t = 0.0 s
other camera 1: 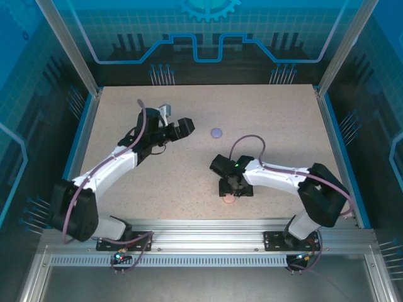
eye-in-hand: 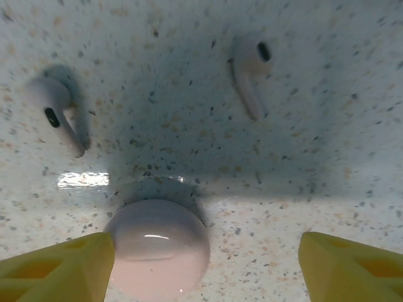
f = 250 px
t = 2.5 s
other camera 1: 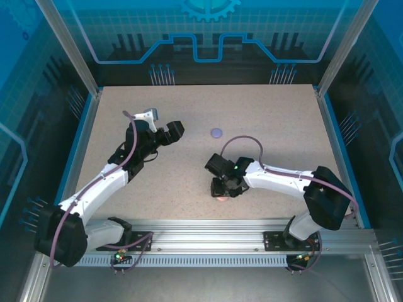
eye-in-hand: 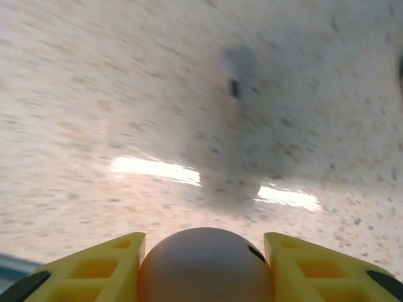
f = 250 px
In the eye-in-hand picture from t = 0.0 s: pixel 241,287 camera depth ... 5.2 inches.
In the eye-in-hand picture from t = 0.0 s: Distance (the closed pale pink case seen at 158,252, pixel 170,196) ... 1.0 inches.
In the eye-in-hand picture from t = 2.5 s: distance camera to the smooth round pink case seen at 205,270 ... 2.8 inches.
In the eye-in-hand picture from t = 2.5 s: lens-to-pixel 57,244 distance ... 6.7 inches.
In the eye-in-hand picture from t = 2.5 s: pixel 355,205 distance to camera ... 4.8 inches.
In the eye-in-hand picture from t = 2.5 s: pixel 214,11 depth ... 4.3 inches.
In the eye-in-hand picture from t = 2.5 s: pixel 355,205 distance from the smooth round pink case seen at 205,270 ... 3.6 inches.
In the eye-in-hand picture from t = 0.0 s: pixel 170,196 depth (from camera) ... 4.5 inches.
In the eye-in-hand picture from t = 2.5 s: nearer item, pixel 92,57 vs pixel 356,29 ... Pixel 356,29.
